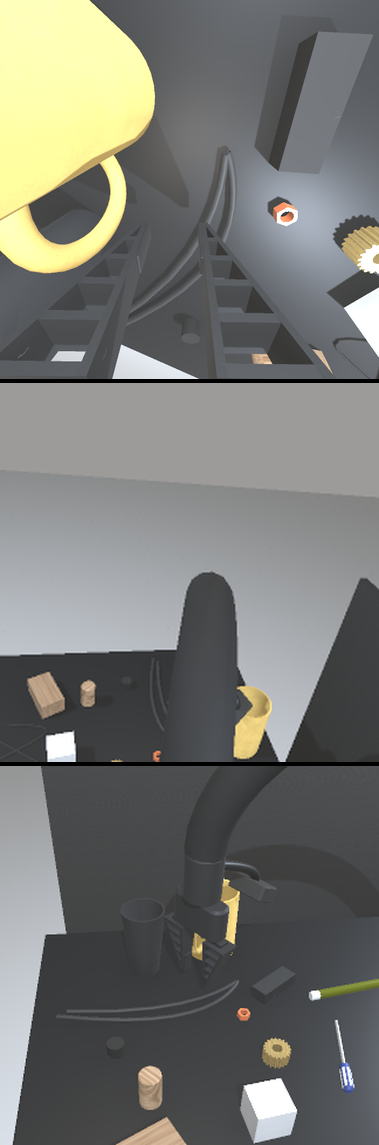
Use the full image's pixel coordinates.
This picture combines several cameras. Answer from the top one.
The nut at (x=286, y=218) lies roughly 3.8 in from the fingertips.
